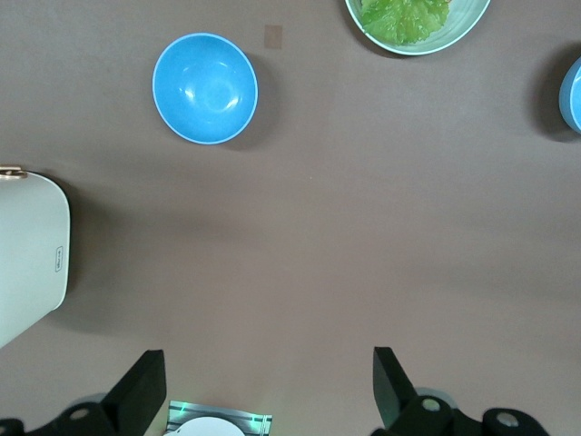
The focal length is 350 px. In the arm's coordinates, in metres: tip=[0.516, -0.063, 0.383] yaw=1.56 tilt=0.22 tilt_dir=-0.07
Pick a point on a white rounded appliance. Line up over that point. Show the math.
White rounded appliance: pixel (29, 262)
Spot straight below the gripper: (289, 185)
Offset right in the image ≈ -0.340 m
Offset up in the image ≈ -0.075 m
Image right, in the arm's axes = (cos(yaw), sin(yaw)) = (cos(1.56), sin(1.56)) = (0.011, 1.000)
Image up, in the arm's axes = (-sin(yaw), cos(yaw)) = (-1.000, 0.011)
Move = offset right * image right + offset up * image up = -0.340 * (0.011, 1.000) + (-0.075) * (-1.000, 0.011) = (0.071, -0.341) m
New position = tip + move = (0.516, -0.063) + (0.071, -0.341) = (0.587, -0.404) m
Length of the move = sqrt(0.071^2 + (-0.341)^2) = 0.348 m
Already lined up (within 0.02 m)? 0.348 >= 0.02, so no
